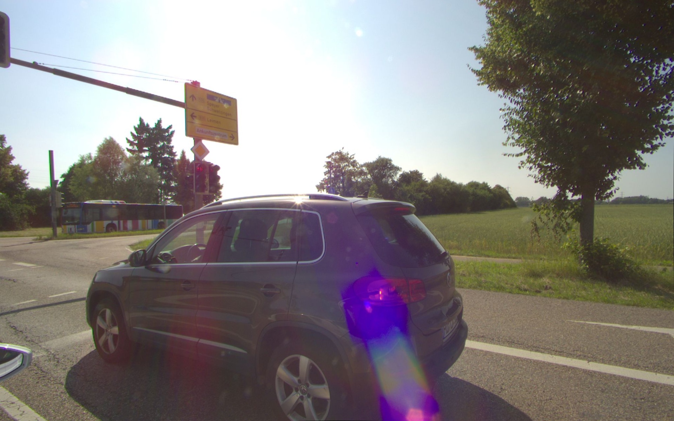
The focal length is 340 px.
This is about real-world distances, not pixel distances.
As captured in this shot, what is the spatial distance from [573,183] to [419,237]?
24.6 ft

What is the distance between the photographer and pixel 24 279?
8.62 metres

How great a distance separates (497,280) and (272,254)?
6796 mm

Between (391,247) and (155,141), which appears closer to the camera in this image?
(391,247)

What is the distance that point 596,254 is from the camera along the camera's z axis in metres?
7.82

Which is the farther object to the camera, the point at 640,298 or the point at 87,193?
the point at 87,193

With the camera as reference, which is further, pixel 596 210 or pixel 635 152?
pixel 596 210

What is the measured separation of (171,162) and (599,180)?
67.7 m

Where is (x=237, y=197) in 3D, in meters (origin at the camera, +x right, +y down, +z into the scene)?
(-0.89, -0.16, 3.06)

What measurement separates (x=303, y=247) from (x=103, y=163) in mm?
48827

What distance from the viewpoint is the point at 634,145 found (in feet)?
22.7

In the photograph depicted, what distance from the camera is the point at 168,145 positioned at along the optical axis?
62.1m

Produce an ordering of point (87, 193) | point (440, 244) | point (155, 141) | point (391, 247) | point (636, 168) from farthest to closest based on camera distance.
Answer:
point (155, 141) > point (87, 193) > point (636, 168) > point (440, 244) > point (391, 247)

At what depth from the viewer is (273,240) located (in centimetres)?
265

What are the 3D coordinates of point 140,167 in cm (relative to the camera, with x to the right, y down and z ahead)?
(-2692, -653, 4725)

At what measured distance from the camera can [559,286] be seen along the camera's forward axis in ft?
24.2

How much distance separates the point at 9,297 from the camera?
21.7 feet

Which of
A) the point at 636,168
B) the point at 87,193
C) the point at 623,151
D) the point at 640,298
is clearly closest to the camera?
the point at 640,298

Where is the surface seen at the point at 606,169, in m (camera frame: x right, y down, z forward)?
(5.93, -1.00, 7.61)

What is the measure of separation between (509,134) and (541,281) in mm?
3678

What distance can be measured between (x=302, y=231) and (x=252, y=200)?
789mm

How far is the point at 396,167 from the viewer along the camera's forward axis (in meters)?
51.0

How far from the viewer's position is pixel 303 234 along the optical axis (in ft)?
8.38
